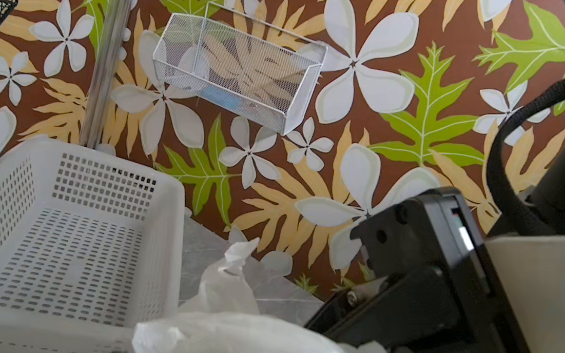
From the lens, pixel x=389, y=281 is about 145 mm away.
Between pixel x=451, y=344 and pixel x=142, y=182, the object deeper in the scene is pixel x=142, y=182.
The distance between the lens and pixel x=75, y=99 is 745 mm.
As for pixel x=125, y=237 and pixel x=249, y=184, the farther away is pixel x=249, y=184.
